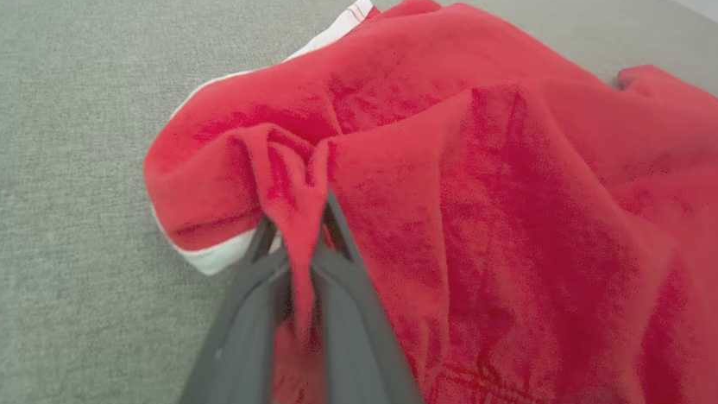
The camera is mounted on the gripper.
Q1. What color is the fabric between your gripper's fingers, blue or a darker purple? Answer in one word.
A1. Red

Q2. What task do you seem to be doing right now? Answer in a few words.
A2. Gripping and handling fabric

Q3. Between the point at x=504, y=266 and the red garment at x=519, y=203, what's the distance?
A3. 1.0 inches

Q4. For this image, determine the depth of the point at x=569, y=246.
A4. 6.1 inches

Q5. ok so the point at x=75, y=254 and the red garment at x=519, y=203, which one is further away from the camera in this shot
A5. the red garment at x=519, y=203

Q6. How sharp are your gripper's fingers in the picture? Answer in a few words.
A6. Blurry and out of focus

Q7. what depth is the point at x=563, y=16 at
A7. 15.5 inches

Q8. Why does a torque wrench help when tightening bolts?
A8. It lets you tighten a bolt to a set torque so it is neither too loose nor too tight.

